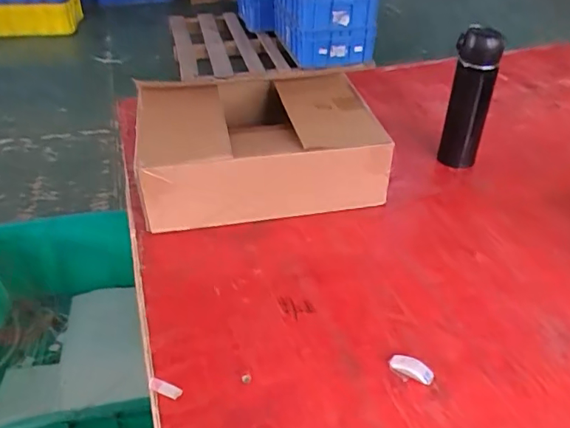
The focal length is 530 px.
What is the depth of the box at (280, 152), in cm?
80.5
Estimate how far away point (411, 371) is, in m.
0.547
